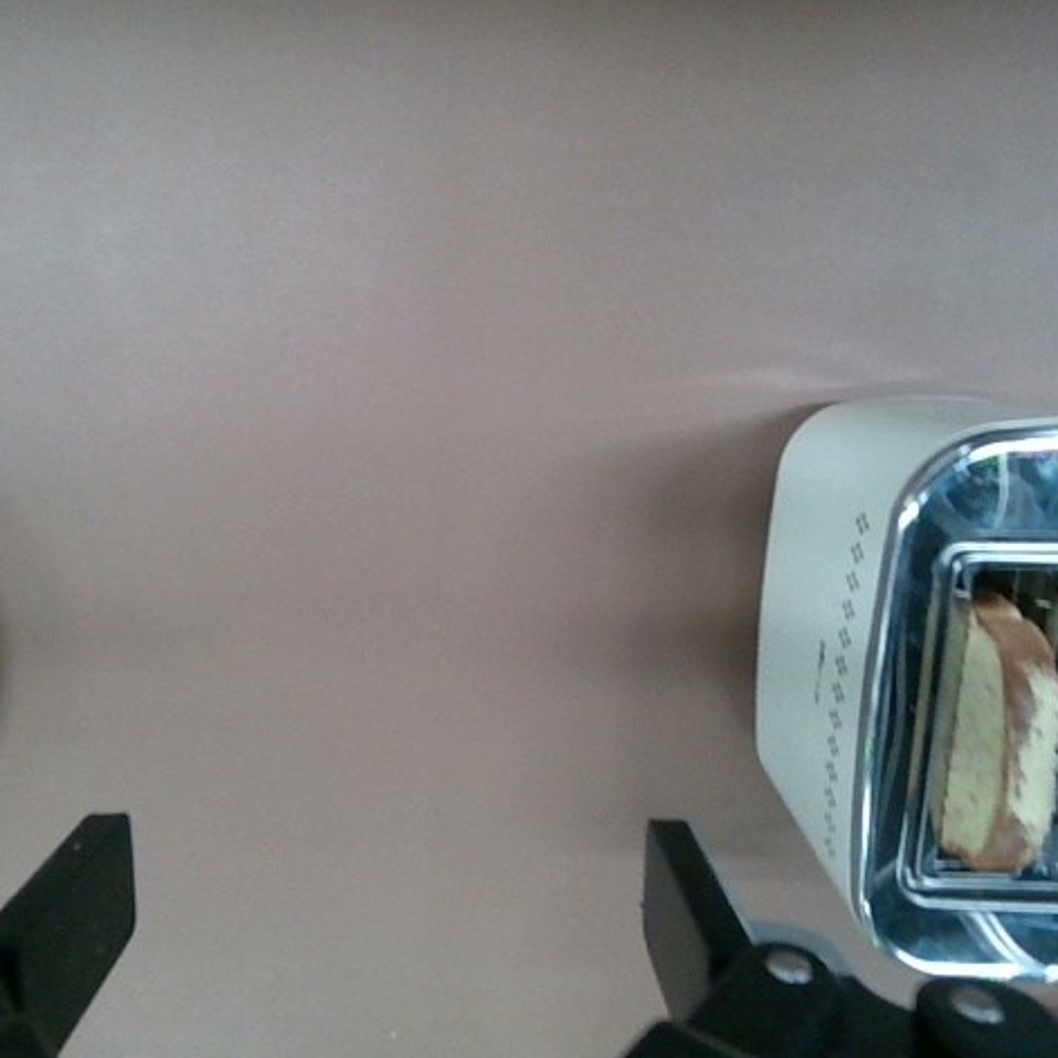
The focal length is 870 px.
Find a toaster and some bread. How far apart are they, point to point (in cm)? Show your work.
Toaster: pixel (915, 506), depth ≈ 34.6 cm
Bread: pixel (1000, 704), depth ≈ 33.5 cm
Difference across the image ≈ 8.2 cm
Depth difference = 34.6 − 33.5 = 1.1 cm
Straight-line distance = √(difference across the image² + depth difference²) = √(8.2² + 1.1²) = 8.3 cm
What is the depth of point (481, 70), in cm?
48.2
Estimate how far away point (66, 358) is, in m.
0.524
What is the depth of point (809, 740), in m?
0.438
